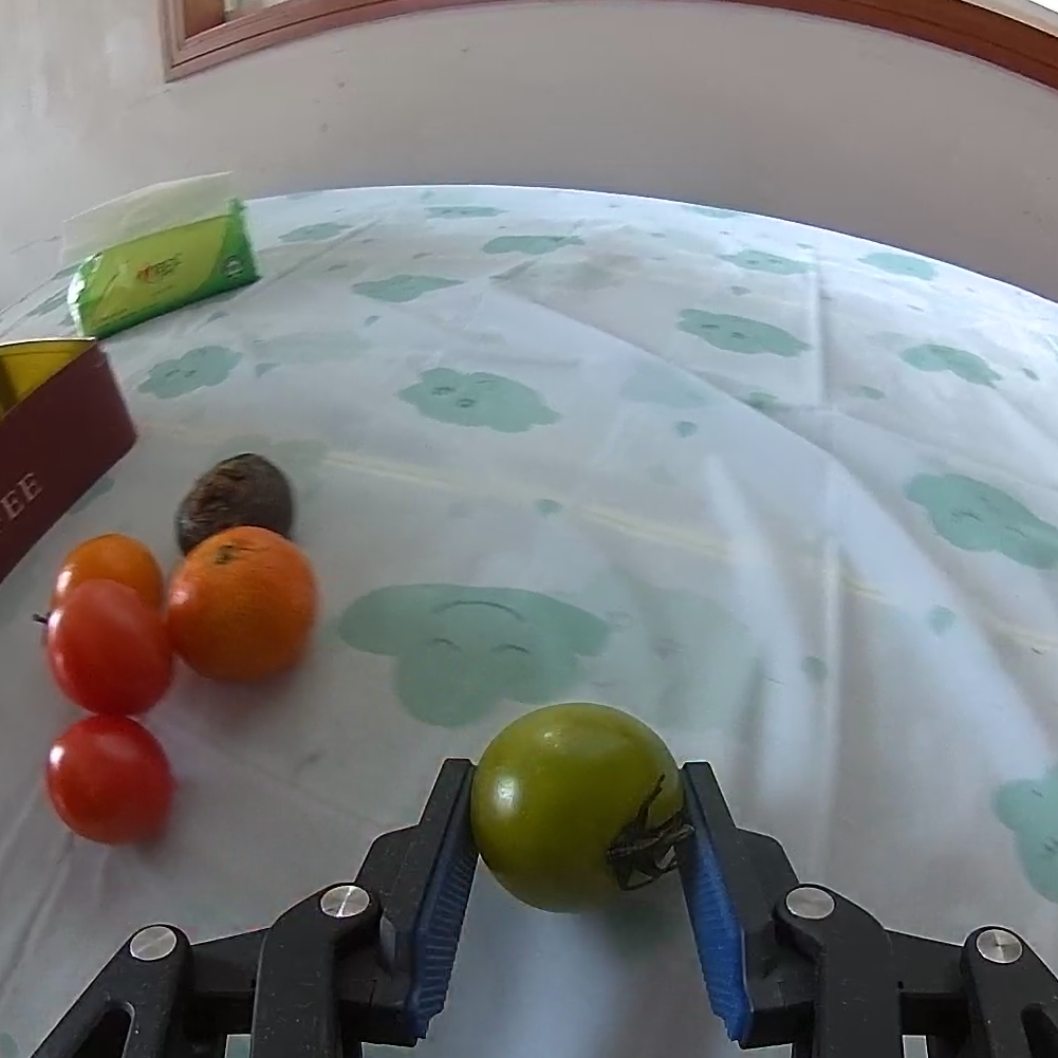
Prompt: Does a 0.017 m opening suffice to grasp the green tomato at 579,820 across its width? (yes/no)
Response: No

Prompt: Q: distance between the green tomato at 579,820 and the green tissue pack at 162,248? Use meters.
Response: About 0.436 m

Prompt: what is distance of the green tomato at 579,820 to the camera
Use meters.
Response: About 0.097 m

